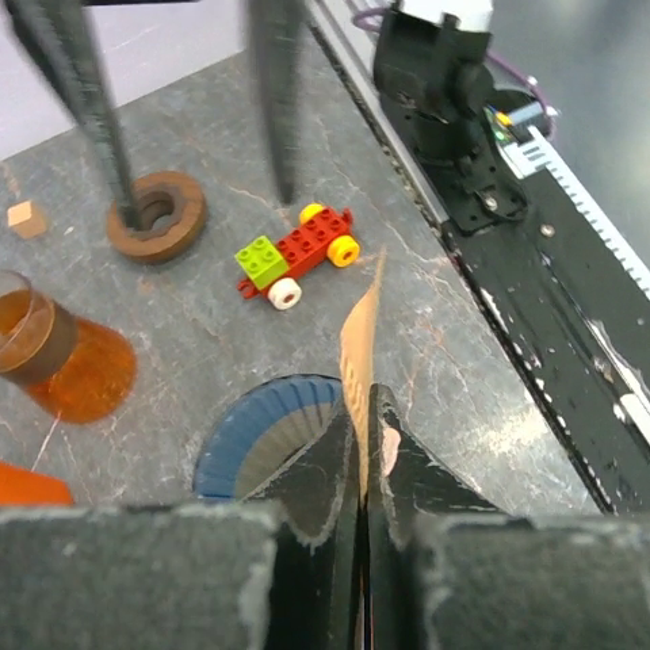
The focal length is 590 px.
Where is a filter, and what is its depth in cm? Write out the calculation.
Location: (275, 420)
Opposite edges: (193, 488), (328, 376)
Apparent size = sqrt((328 - 193)^2 + (488 - 376)^2) = 175 px
Actual size: about 7.8 cm
Depth = focal length * actual size / apparent size = 590 * 7.8 / 175 = 26.3 cm
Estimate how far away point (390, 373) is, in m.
0.479
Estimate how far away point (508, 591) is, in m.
0.031
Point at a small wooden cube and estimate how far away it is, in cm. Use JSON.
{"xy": [25, 215], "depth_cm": 59.4}
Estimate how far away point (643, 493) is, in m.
0.409
